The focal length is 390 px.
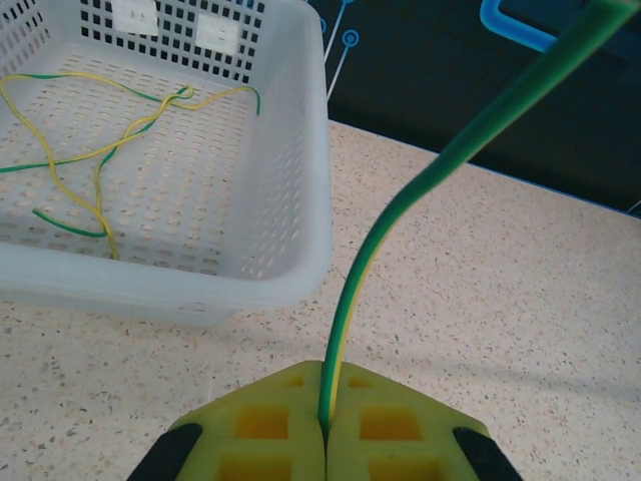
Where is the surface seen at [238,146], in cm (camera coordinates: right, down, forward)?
(-7.6, -8.6, 36.1)

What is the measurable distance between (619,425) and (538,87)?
1.273 feet

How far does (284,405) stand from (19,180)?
28.4 centimetres

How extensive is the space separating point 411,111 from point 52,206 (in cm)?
38.8

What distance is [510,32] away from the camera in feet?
1.330

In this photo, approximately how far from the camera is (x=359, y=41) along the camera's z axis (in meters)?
0.414

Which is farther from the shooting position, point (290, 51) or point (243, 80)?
point (243, 80)

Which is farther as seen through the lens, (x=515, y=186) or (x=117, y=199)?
(x=515, y=186)

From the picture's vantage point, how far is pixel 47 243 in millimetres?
244

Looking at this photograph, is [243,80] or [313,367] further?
[243,80]

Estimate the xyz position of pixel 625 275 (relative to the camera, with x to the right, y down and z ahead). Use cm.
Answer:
(36.5, 4.2, 46.1)

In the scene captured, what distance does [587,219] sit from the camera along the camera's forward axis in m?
0.516

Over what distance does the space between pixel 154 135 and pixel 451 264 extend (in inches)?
11.47

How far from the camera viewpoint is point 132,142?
31.9 centimetres

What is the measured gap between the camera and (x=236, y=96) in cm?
40.7

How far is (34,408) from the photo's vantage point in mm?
196

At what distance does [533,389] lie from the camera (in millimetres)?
309
